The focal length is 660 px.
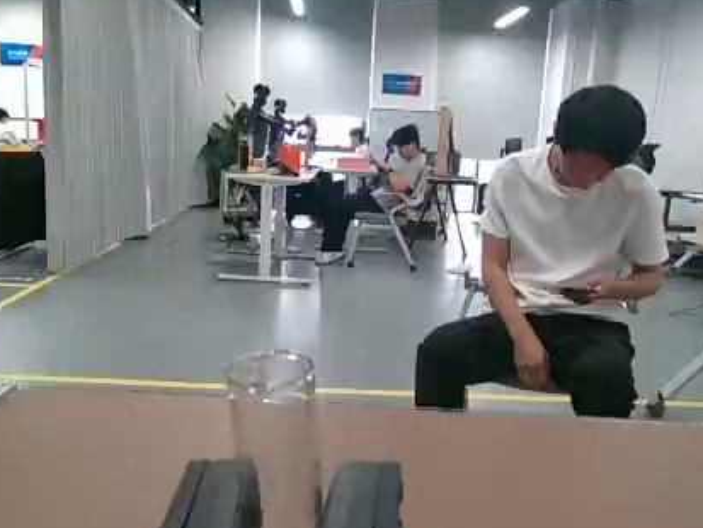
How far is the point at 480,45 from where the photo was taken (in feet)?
21.85

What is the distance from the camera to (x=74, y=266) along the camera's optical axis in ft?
15.37

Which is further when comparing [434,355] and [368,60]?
[368,60]

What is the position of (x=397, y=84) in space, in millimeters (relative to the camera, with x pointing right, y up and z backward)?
(462, 1814, -6751)

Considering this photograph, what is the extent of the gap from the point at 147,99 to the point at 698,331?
4734mm

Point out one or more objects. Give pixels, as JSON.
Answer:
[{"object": "slender clear glass test tube", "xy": [273, 401]}]

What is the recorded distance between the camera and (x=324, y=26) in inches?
264.79

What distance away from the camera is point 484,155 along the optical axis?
6.81 meters

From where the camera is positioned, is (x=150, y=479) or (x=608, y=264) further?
(x=608, y=264)

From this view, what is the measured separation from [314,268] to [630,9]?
448.6 cm

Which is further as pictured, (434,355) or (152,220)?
(152,220)

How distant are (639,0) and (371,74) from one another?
9.291 feet

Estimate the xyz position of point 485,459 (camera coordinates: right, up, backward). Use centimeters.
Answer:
(11.2, -16.4, -54.8)

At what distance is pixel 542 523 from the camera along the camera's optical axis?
0.46 metres

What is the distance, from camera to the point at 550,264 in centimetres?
169.4

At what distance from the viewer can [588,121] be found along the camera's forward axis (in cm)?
148.6

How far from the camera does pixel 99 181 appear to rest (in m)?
5.03

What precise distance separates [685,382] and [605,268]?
43.15 inches
